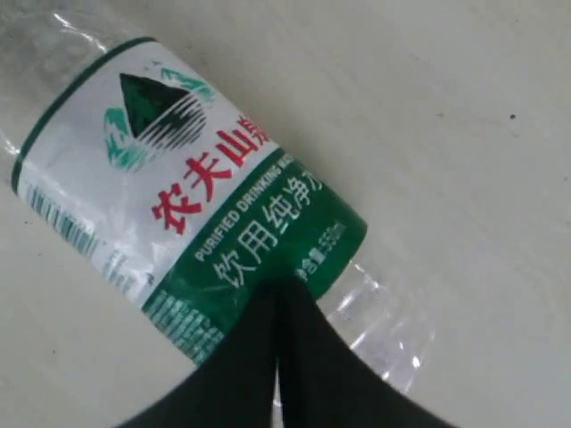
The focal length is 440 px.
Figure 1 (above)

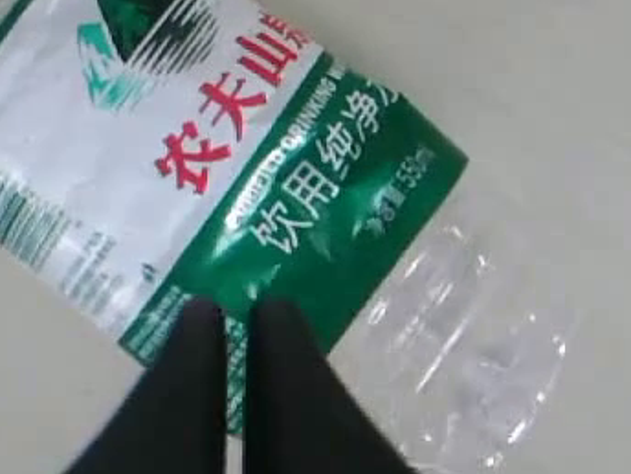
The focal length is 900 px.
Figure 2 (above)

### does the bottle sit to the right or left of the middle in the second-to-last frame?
left

